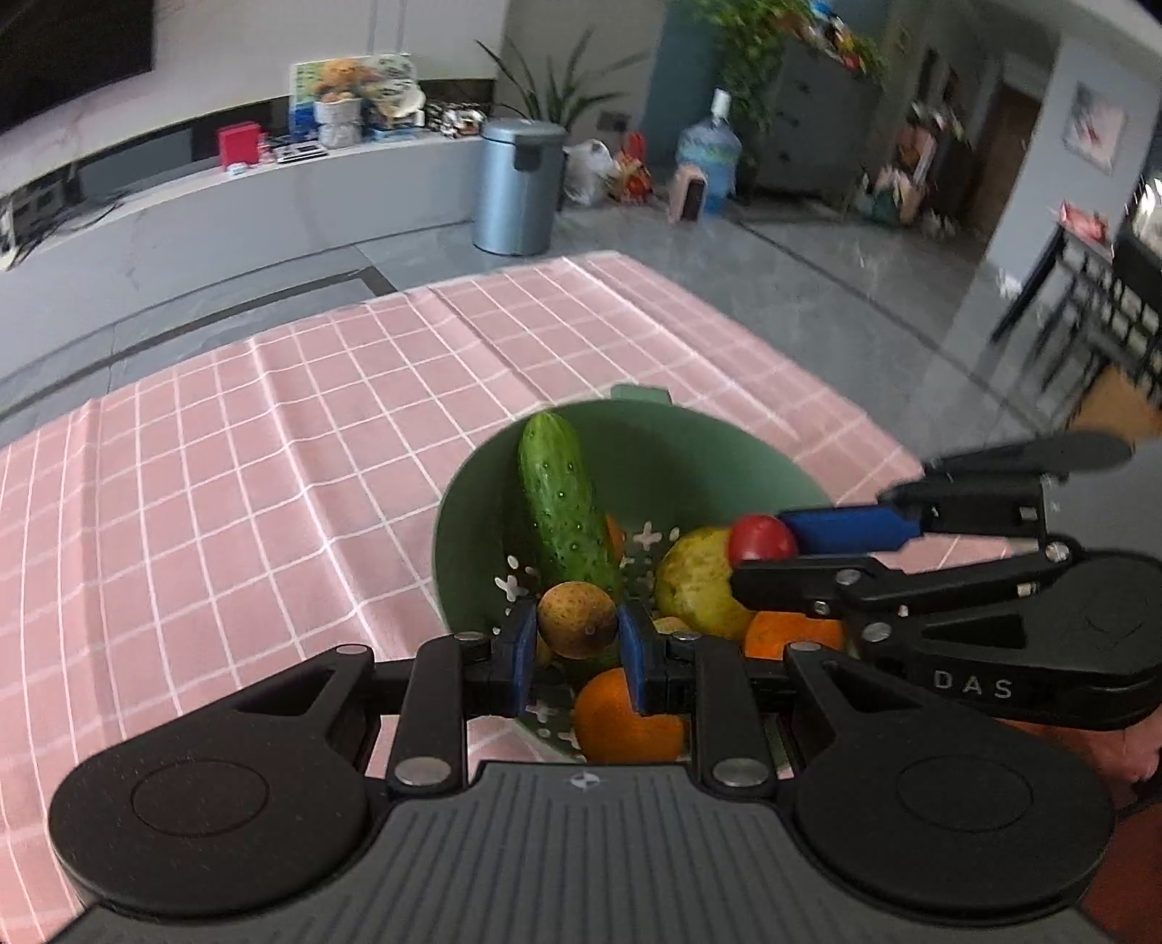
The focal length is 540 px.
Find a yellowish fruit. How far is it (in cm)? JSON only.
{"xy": [694, 585], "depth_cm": 24.8}
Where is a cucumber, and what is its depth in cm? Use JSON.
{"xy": [563, 502], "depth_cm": 24.3}
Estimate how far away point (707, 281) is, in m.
1.61
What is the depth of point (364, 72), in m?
1.23
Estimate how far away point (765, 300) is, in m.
1.59
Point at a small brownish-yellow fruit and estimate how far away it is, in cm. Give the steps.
Pixel: (578, 619)
Edges: (577, 581), (577, 660)
Span in the image = 660 - 581 = 79 px
Actual span ≈ 2.4 cm
Distance = focal length * actual span / span in the image = 540 * 2.4 / 79 = 16.4 cm
